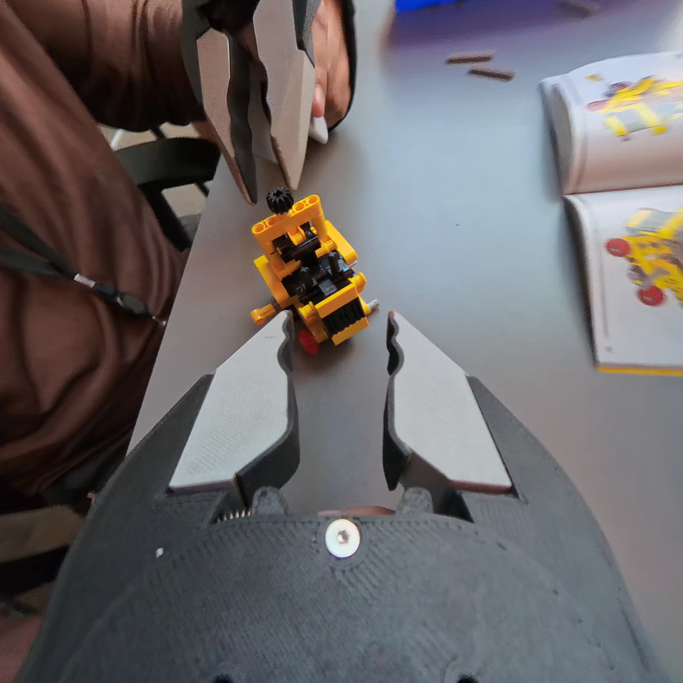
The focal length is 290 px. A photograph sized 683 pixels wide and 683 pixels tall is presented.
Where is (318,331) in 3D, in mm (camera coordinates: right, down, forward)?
(-14, -6, 173)

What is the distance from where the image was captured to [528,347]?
161 mm

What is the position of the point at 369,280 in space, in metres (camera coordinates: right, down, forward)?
(0.020, -0.043, 0.202)

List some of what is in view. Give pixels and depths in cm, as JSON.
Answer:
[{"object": "model", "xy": [308, 269], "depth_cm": 14.8}]

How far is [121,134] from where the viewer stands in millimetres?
1771

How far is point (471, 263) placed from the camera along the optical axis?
18.8 centimetres

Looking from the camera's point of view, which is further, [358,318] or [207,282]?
[207,282]

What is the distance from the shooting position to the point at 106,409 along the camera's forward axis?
334mm

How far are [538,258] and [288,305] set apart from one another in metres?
0.158

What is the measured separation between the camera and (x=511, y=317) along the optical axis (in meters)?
0.169

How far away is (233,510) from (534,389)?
0.511 ft

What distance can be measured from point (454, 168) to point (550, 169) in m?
0.063

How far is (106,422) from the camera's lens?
0.340 meters

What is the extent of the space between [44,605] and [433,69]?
5.027 feet

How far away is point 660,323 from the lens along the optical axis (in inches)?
5.71

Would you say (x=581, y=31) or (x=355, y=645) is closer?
(x=355, y=645)

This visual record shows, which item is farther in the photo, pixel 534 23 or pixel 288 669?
pixel 534 23

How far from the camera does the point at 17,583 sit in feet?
1.120
